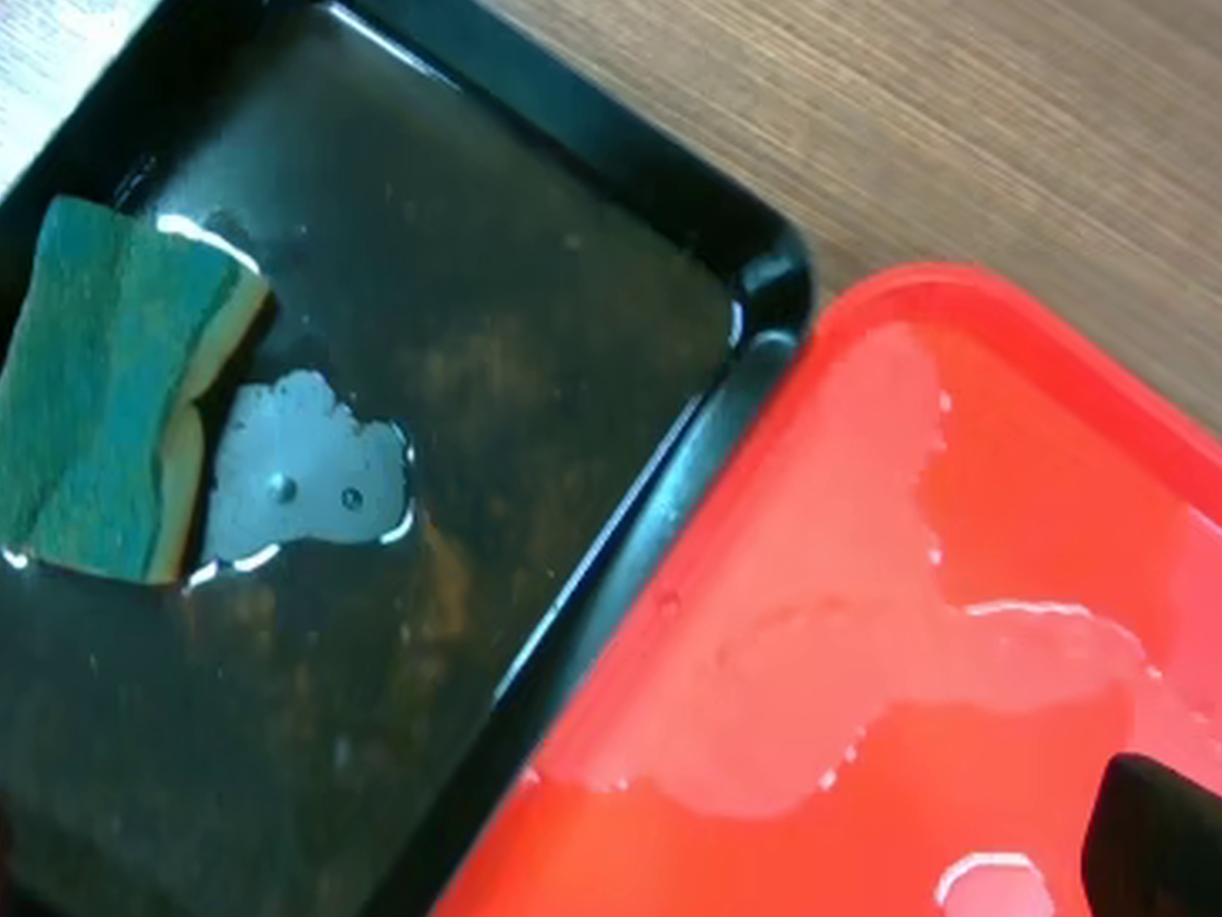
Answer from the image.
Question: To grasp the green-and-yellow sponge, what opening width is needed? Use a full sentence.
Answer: The physical width of the green-and-yellow sponge comes out to 0.050 m.

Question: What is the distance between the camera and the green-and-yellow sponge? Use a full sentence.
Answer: From the viewpoint of this photo, the green-and-yellow sponge is 0.276 m away.

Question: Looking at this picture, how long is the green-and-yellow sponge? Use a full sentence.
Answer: The estimate for the length of the green-and-yellow sponge is 0.089 m.

